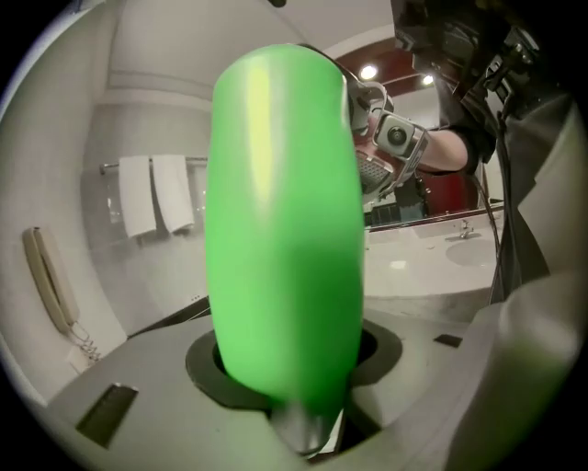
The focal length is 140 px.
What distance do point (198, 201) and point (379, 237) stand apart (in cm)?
122.8

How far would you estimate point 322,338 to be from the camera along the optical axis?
42mm

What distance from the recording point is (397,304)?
1.333 feet

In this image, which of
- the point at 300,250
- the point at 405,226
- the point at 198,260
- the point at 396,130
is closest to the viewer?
the point at 300,250

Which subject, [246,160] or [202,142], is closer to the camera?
[246,160]

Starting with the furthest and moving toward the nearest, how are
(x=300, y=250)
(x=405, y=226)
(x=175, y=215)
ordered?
(x=405, y=226) → (x=175, y=215) → (x=300, y=250)

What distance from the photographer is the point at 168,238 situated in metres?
0.544

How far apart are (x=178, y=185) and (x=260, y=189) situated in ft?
2.453

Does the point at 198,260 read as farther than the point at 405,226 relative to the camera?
No

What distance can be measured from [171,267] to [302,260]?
0.784 meters

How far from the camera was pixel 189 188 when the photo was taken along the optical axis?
0.654 meters

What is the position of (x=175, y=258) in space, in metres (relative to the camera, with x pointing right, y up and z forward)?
(-0.575, -0.135, 0.555)

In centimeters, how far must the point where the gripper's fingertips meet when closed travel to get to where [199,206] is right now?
80.9

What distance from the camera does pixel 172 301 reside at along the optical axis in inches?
19.70

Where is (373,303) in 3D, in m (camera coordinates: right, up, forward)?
(0.332, -0.296, 0.479)

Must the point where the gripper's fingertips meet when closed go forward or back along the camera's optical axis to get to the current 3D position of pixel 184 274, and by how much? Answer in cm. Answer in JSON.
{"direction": "forward", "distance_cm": 46.5}

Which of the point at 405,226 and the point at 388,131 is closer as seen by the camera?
the point at 388,131

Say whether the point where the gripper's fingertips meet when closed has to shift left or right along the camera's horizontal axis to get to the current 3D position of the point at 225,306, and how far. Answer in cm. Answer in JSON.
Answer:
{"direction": "left", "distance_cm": 3.2}

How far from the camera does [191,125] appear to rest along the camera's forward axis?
0.656m

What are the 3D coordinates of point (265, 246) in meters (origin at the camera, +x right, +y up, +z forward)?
(-0.008, -0.005, 0.041)

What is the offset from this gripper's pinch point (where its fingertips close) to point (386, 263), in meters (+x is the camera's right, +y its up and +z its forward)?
(0.523, -0.131, 0.570)

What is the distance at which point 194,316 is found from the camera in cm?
56.1

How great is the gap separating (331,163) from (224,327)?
0.246 ft

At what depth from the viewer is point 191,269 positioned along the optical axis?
610mm

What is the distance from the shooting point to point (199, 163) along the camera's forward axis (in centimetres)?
70.7

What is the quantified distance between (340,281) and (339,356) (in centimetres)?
3.5

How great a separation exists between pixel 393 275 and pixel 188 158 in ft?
4.005
